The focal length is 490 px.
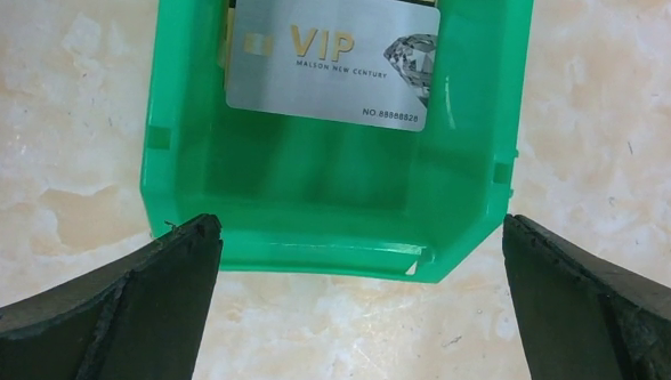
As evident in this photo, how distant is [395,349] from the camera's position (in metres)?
0.258

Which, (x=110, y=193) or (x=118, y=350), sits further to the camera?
(x=110, y=193)

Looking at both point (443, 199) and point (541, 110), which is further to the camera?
point (541, 110)

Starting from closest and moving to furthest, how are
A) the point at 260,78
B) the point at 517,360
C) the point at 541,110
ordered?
1. the point at 260,78
2. the point at 541,110
3. the point at 517,360

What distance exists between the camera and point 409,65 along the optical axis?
203 mm

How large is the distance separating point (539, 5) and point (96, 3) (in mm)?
210

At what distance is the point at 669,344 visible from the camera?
6.8 centimetres

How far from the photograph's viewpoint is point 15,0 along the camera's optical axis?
0.675 ft

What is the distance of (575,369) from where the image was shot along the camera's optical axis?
9.8 centimetres

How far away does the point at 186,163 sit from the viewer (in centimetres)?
17.3

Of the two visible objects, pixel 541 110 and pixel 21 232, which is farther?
pixel 541 110

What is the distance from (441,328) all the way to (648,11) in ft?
0.671

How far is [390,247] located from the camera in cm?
20.1

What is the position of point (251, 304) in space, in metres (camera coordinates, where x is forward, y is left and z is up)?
(0.242, 0.040, -0.055)

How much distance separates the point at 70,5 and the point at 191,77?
96 mm

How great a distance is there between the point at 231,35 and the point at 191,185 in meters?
0.060

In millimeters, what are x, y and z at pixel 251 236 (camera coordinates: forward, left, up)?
(193, 32, -18)

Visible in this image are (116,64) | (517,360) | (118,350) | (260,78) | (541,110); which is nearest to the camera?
(118,350)

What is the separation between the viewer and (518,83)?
16.4cm

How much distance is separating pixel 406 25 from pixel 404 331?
0.501ft

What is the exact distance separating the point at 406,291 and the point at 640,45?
7.25 inches

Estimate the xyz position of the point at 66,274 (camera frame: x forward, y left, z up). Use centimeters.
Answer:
(22.6, 12.0, -3.7)

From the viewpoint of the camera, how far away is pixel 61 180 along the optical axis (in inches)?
8.66
